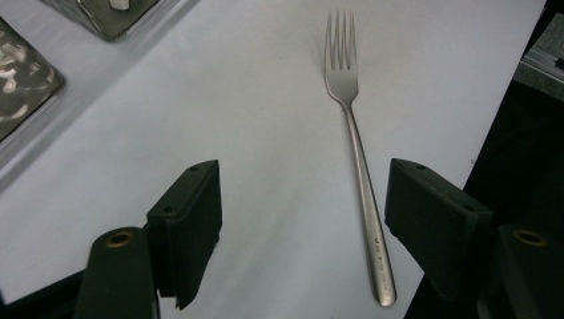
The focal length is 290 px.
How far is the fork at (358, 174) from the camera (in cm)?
20.6
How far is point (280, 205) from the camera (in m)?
0.180
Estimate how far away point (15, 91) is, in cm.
16.8
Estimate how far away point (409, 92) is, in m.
0.212
